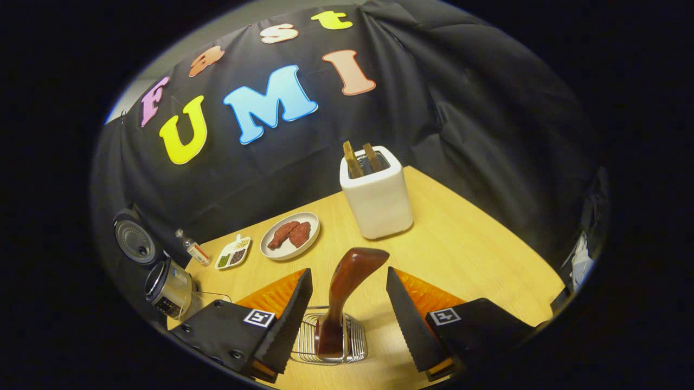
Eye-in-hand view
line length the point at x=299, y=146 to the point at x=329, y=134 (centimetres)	14
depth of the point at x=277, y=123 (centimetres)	63
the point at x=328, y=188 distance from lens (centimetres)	78
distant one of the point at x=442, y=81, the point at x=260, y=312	point at x=442, y=81
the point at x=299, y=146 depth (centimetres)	68
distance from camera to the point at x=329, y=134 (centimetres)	69
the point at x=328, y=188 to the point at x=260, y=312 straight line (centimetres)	72
